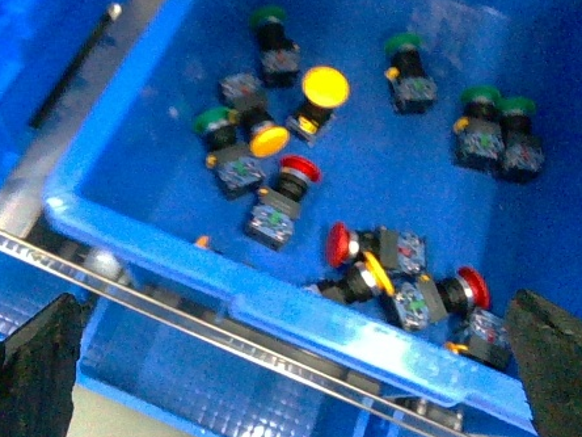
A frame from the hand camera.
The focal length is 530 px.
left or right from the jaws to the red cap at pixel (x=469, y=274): Right.
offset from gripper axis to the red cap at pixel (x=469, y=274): Right: 176 mm, down: 195 mm.
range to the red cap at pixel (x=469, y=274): 413 mm.
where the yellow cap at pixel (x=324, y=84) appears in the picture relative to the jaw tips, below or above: Above.
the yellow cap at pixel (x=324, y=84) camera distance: 428 mm.
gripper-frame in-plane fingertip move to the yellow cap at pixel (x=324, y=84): Right: 63 mm, down: 70 mm.
